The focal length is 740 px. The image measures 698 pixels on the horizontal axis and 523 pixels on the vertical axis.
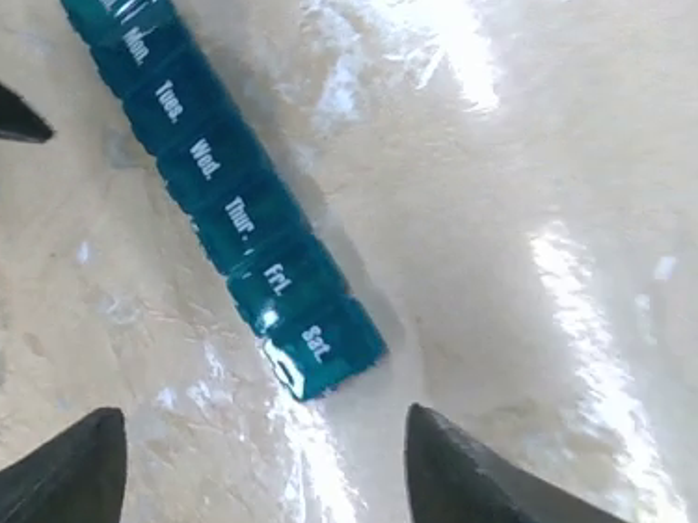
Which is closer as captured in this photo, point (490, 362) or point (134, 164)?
point (490, 362)

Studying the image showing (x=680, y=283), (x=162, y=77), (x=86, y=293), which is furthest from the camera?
(x=86, y=293)

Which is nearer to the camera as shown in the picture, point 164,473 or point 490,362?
point 490,362

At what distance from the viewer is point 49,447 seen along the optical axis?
0.355 ft

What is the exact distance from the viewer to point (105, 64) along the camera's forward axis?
302 millimetres

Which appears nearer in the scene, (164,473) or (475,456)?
(475,456)

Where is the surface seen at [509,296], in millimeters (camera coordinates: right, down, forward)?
(59, 14, 283)

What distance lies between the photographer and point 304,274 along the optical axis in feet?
0.90

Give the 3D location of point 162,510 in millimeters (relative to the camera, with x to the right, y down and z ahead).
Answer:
(-81, 108, 304)

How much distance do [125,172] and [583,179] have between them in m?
0.19

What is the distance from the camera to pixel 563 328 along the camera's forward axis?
0.28 meters

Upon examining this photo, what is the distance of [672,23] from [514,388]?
14.1cm

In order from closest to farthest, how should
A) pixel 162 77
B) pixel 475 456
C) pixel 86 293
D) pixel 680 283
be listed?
pixel 475 456 < pixel 680 283 < pixel 162 77 < pixel 86 293

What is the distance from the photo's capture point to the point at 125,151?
1.055 ft

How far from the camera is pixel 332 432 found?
292mm

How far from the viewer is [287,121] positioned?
30.7 cm

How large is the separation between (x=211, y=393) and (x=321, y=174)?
0.335 ft

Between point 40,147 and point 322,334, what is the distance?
16.6 cm

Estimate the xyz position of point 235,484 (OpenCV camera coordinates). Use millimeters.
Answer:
(-48, 94, 298)

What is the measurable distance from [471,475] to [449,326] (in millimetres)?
184

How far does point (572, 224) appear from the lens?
28.1 cm

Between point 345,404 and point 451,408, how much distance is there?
42mm

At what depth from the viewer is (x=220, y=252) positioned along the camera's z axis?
0.28 metres
